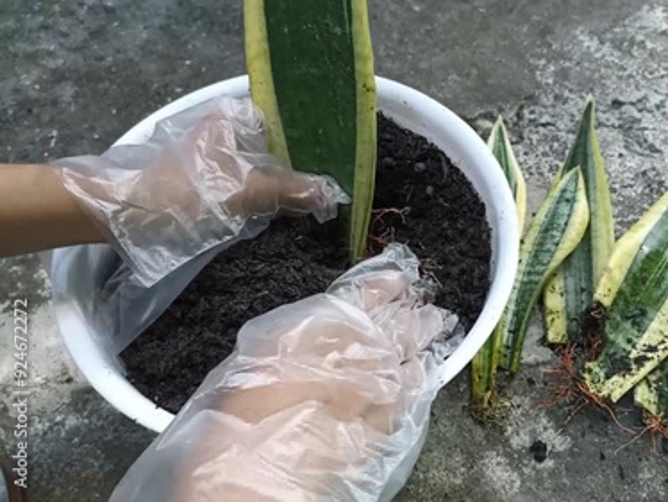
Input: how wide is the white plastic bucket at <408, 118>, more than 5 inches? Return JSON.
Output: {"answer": true}
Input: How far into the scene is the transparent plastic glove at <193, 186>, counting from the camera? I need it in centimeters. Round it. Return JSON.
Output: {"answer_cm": 95}
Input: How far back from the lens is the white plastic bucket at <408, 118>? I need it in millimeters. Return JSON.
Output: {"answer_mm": 1039}
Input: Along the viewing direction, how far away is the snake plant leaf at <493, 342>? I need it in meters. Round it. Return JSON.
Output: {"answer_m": 1.11}
